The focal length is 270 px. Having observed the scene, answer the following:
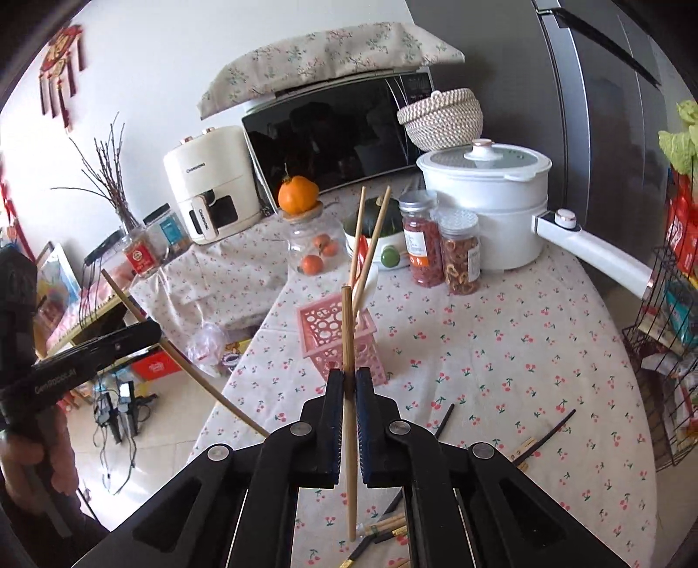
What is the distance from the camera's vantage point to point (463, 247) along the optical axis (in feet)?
1.105

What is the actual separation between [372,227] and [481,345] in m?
0.271

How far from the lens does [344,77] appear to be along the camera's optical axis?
16.72 inches

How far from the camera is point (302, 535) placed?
0.638ft

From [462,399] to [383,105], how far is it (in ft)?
1.954

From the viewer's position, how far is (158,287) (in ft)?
2.083

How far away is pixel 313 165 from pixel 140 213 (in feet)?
2.362

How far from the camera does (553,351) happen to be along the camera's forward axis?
0.268 m

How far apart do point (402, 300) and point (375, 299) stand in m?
0.046

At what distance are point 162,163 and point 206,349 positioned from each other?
0.664 m

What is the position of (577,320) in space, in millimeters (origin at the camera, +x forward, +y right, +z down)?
(283, 322, 18)

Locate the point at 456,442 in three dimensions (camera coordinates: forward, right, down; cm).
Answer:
(23.6, 10.8, 13.8)

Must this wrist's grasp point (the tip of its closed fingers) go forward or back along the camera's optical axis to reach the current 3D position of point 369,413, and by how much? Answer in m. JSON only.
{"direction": "back", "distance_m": 0.044}

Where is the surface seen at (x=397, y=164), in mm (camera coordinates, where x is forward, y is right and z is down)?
(576, 110, -343)

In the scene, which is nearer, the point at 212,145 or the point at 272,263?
the point at 212,145

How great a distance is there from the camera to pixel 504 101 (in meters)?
0.437

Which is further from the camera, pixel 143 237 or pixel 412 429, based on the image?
pixel 143 237

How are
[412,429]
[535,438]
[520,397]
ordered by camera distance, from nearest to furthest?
[412,429] → [535,438] → [520,397]

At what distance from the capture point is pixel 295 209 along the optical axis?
0.472m

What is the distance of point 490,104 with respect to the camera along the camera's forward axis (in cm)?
48.8

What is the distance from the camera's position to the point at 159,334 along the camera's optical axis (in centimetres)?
16.1

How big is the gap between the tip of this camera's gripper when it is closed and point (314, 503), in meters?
0.193

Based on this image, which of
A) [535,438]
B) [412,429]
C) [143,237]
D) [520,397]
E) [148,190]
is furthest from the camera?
[148,190]

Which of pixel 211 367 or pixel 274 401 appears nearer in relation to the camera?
pixel 274 401

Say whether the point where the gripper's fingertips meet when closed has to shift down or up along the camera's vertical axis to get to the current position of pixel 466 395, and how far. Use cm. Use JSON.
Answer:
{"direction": "down", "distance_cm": 6.3}

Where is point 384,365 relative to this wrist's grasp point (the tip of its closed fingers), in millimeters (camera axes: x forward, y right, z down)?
(211, 42, 39)

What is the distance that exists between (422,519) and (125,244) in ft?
2.856
